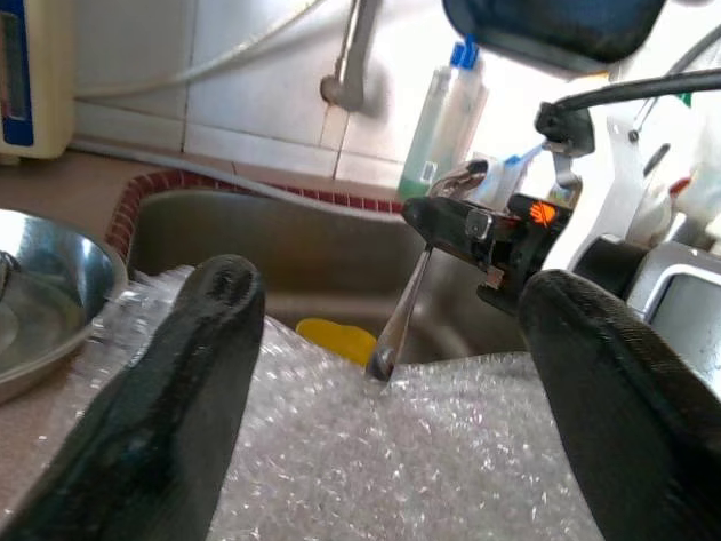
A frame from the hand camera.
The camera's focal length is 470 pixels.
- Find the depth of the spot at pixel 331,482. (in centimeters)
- 14.9 cm
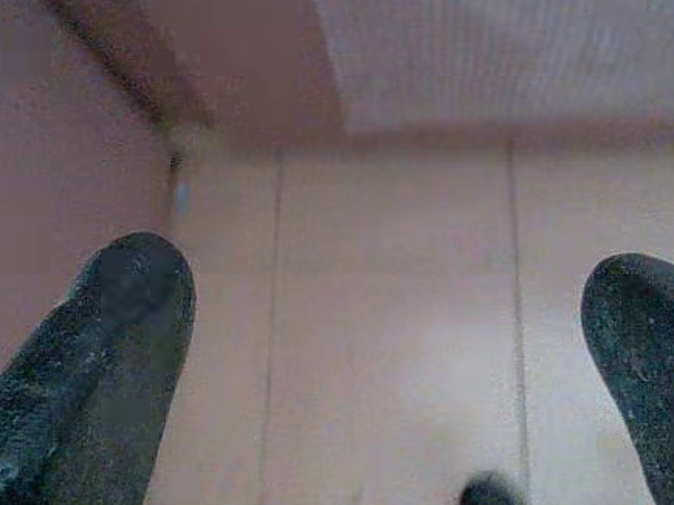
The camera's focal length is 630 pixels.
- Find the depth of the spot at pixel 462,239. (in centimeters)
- 74.7 cm
